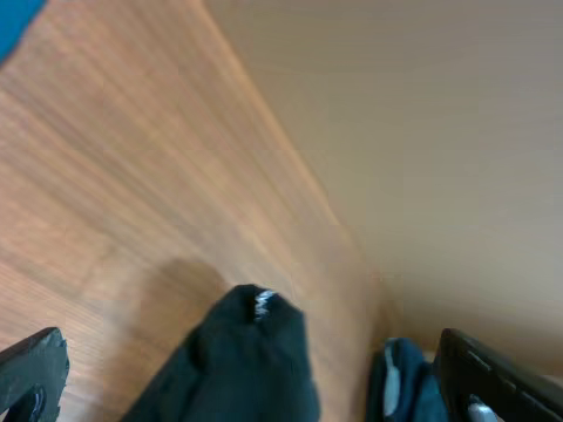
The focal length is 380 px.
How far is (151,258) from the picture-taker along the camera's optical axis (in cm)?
31.5

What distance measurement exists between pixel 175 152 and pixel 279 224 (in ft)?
0.618

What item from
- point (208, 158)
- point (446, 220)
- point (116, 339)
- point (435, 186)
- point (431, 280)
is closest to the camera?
point (116, 339)

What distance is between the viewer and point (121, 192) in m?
0.297

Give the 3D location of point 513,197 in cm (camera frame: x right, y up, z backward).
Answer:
(30.1, 1.8, -51.5)

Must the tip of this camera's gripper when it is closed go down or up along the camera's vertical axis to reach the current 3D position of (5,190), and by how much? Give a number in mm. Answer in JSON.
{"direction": "up", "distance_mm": 47}

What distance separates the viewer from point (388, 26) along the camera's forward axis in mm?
380

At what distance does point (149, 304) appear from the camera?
30.9 centimetres

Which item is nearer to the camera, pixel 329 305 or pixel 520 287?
pixel 329 305

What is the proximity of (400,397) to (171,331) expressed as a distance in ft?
1.708

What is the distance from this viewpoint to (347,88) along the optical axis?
449 millimetres

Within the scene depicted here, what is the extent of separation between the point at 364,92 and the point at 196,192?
22.9cm

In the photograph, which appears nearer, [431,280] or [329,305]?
[329,305]

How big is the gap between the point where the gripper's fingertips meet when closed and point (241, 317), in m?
0.245

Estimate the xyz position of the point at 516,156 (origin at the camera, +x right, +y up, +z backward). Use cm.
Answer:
(27.3, 6.3, -46.0)

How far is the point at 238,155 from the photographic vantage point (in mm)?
436

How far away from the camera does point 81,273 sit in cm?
26.1

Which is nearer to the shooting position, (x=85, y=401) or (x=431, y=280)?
(x=85, y=401)

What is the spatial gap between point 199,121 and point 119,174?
0.119 m

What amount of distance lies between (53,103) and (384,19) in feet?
1.005

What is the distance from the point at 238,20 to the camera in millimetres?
416

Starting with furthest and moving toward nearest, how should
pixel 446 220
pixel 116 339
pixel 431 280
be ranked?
pixel 431 280, pixel 446 220, pixel 116 339

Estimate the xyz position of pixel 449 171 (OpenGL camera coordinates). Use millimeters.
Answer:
(218, 51, -511)

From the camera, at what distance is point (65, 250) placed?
0.252 metres

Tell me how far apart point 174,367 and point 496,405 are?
27.7 centimetres

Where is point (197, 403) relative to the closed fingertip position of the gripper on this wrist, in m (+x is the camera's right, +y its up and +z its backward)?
(-0.055, -0.110, -0.183)

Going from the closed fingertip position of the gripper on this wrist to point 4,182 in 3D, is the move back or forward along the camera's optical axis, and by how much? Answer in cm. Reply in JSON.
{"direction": "forward", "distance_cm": 12.9}
